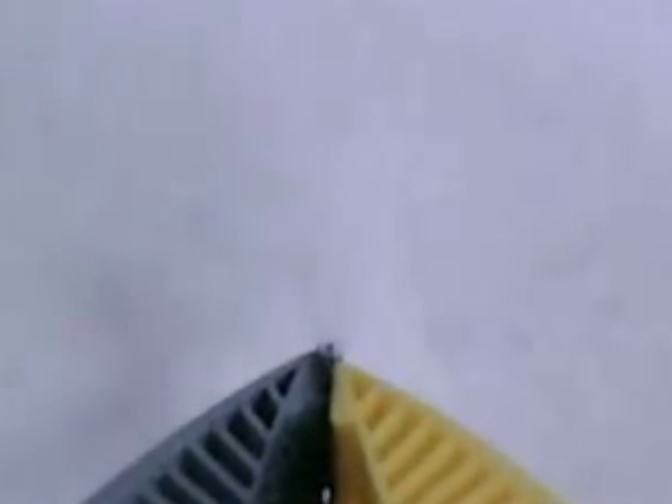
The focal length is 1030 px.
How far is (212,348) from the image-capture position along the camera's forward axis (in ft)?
0.450

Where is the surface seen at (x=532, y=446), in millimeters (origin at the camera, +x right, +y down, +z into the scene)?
(26, 26, 138)

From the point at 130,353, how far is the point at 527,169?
58 mm

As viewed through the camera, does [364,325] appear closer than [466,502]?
No

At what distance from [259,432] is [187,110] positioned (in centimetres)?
4.6

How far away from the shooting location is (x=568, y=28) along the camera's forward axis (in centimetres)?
13.5

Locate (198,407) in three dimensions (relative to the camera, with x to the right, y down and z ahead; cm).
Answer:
(-1.8, 2.0, 13.8)

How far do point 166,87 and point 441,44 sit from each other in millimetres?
37

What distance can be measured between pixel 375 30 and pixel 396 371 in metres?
0.045

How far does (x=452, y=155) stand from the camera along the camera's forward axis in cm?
13.6

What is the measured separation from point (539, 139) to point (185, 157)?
0.154 ft

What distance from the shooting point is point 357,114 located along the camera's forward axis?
135 millimetres

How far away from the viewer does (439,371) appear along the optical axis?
0.451 feet

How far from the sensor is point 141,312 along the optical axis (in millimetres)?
137

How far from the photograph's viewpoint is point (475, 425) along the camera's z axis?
138 millimetres

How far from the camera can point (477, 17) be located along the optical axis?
134mm

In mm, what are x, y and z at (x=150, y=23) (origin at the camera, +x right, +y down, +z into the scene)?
(-24, -30, 134)

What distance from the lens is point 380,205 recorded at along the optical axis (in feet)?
0.446

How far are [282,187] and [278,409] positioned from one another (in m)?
0.033

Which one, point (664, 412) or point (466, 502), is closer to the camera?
point (466, 502)
